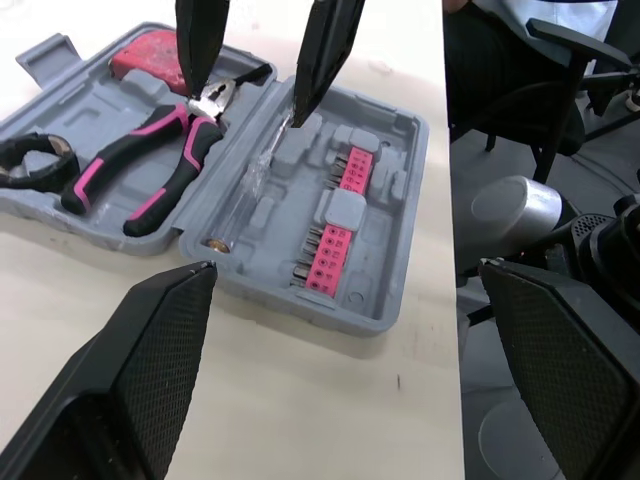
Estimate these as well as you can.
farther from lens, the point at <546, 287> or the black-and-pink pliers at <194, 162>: black-and-pink pliers at <194, 162>
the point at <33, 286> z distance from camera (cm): 19
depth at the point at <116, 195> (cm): 22
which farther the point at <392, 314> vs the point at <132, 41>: point at <132, 41>
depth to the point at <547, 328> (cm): 7
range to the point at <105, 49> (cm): 28
